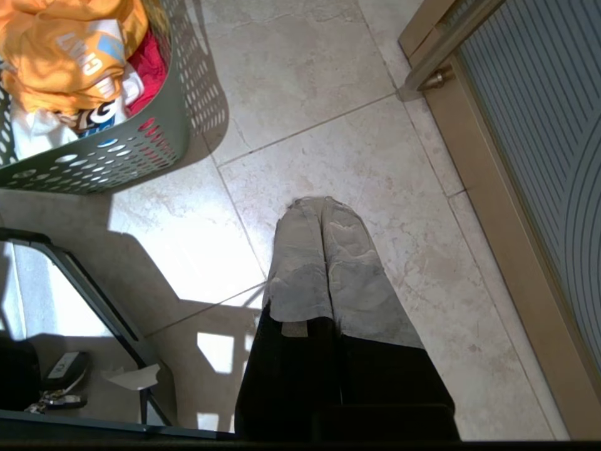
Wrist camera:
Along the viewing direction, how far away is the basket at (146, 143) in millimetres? 421 mm
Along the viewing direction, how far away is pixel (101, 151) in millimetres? 388 mm
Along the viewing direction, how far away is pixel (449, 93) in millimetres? 632 mm
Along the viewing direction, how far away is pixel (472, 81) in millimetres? 585 mm
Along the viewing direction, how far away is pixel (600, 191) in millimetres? 472 mm
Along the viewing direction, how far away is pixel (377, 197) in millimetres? 672 mm
